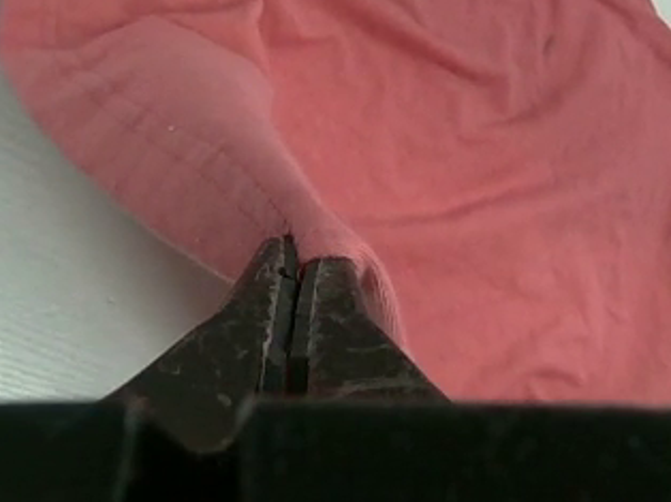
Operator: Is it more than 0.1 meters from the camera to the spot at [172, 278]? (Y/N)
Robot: Y
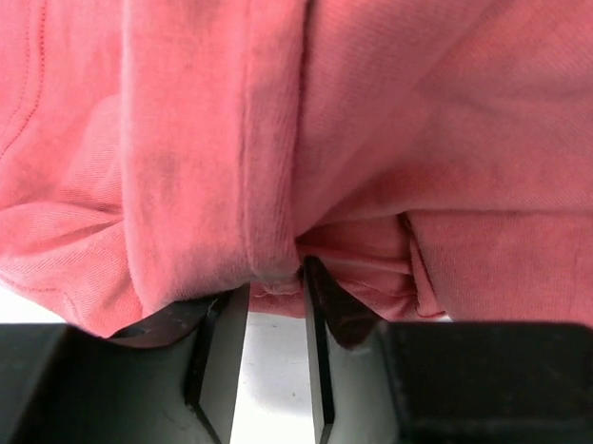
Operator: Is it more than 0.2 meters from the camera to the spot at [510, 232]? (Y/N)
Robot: N
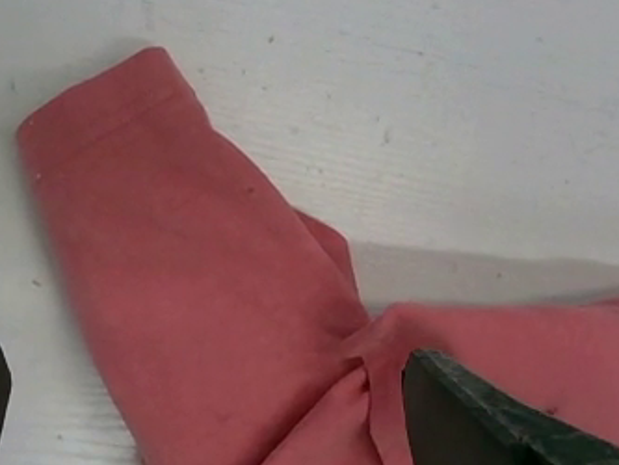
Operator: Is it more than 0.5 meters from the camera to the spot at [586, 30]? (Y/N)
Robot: N
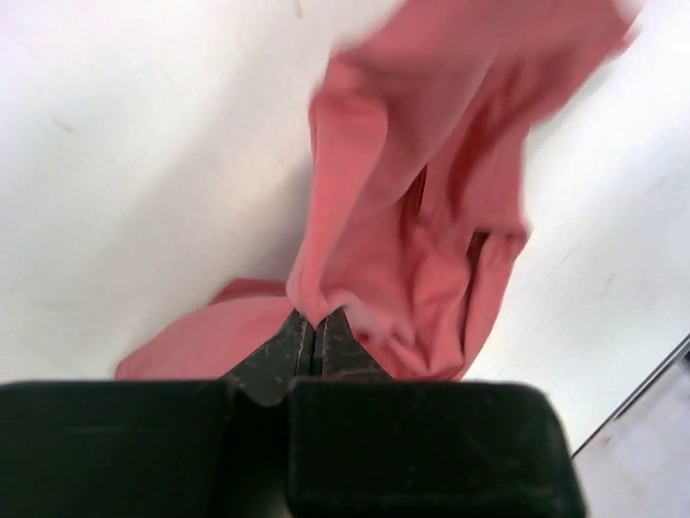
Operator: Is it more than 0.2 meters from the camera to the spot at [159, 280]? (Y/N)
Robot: Y
